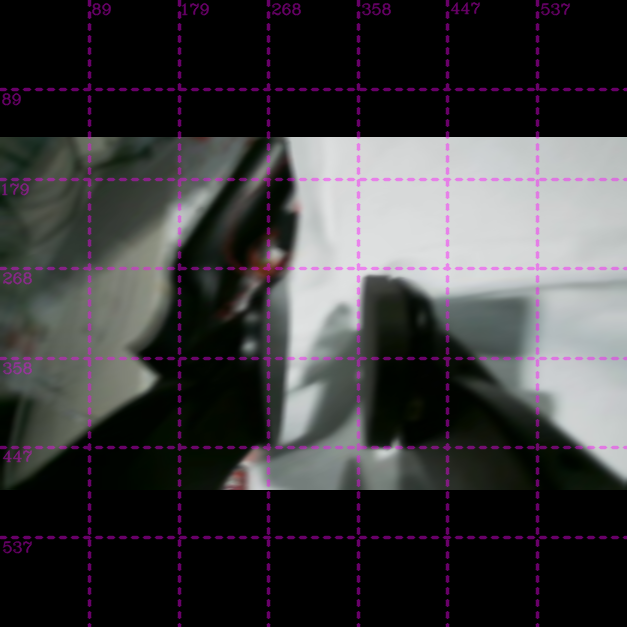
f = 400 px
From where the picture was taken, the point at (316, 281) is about 227 mm away.
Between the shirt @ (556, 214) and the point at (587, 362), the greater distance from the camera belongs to the shirt @ (556, 214).
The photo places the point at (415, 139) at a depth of 211 mm.
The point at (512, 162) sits 171 mm from the camera.
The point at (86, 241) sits 532 mm from the camera.
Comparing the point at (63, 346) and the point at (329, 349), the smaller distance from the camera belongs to the point at (329, 349).
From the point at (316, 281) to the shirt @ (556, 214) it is 121 mm.
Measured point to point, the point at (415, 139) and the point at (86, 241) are 470 mm apart.
